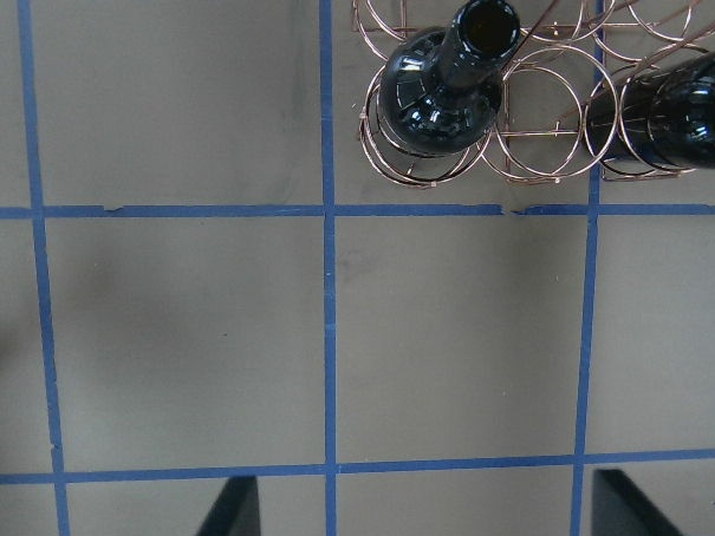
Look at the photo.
Give the straight-line distance between the bottle near 440,95 and the tool tip. A rough figure will do. Say it as you would aloud.
Twenty centimetres

